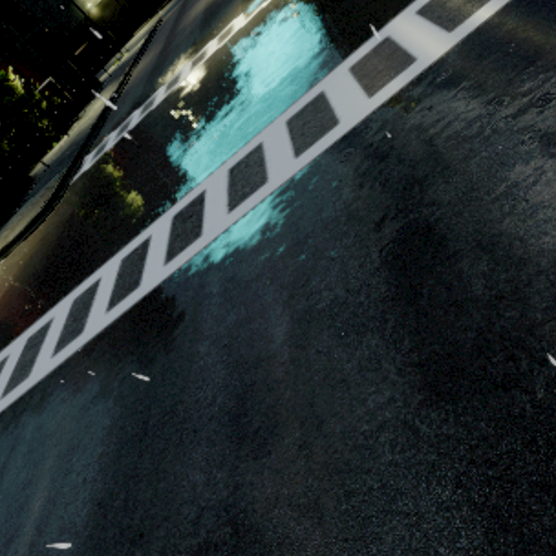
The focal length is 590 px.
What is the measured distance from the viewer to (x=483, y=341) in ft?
13.2

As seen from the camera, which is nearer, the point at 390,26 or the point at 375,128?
the point at 375,128

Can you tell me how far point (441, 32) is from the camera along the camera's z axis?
834cm

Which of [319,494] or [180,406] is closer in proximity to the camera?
[319,494]

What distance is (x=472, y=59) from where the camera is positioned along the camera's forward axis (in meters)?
7.09

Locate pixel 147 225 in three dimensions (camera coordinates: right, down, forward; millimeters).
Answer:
(-2619, -1054, 12153)

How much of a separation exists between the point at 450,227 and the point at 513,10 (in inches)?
151

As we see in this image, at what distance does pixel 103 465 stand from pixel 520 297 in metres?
4.92

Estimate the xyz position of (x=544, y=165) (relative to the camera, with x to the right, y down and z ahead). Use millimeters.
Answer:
(2269, -956, 4840)

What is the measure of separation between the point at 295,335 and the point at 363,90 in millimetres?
4817

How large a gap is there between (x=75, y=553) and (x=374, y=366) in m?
3.61

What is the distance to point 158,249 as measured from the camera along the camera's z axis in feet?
34.8

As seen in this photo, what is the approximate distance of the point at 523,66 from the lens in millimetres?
6138

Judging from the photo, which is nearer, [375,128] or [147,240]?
[375,128]

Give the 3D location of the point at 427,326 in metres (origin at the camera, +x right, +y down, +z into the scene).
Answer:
(1.18, 0.38, 4.53)

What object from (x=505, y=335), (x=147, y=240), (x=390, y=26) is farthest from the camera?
(x=147, y=240)

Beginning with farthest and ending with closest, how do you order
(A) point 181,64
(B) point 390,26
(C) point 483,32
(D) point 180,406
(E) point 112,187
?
(A) point 181,64 → (E) point 112,187 → (B) point 390,26 → (C) point 483,32 → (D) point 180,406

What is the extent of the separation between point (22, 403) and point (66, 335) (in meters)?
1.41

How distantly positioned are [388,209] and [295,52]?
8627 millimetres

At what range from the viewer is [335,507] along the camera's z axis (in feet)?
13.1

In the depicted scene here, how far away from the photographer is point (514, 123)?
18.2 feet

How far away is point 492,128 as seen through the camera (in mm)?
5753

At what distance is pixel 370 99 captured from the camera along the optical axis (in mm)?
8482
